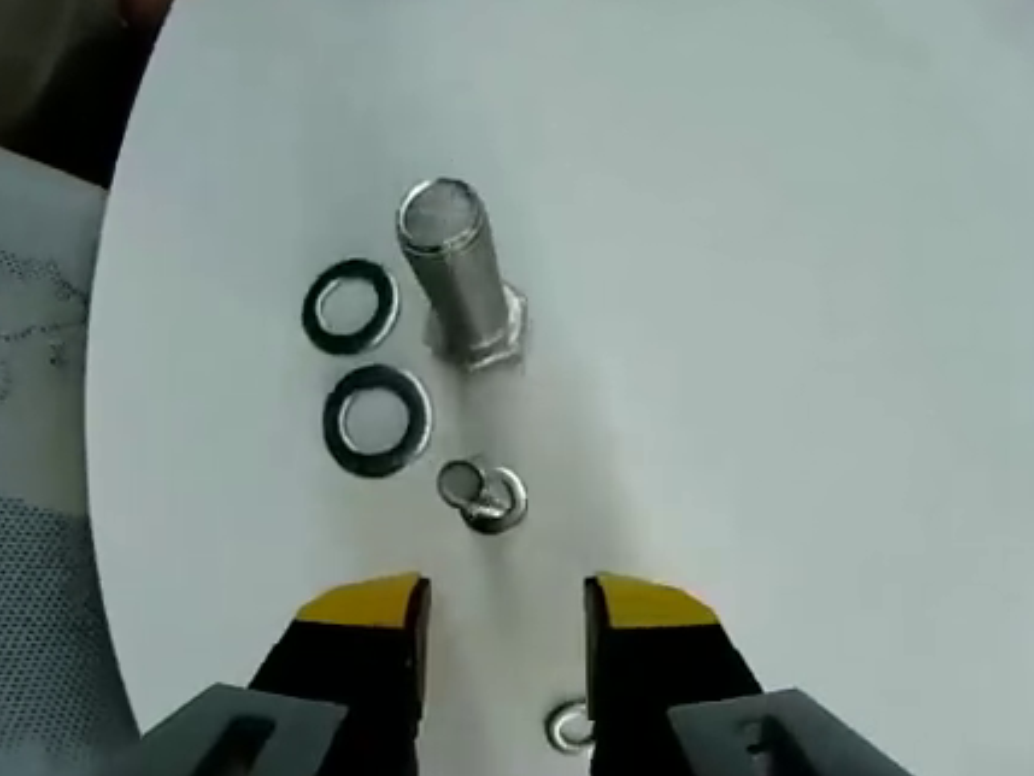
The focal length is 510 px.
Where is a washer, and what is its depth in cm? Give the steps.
Pixel: (372, 377)
Opposite edges: (377, 365), (377, 478)
Apparent span = 478 - 365 = 113 px
Physical span ~ 3.5 cm
Distance from the camera = focal length * physical span / apparent span = 510 * 3.5 / 113 = 15.8 cm
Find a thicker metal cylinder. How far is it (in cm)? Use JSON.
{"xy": [442, 220], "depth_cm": 9.8}
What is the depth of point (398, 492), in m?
0.146
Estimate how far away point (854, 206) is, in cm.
15.9
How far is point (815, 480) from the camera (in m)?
0.130
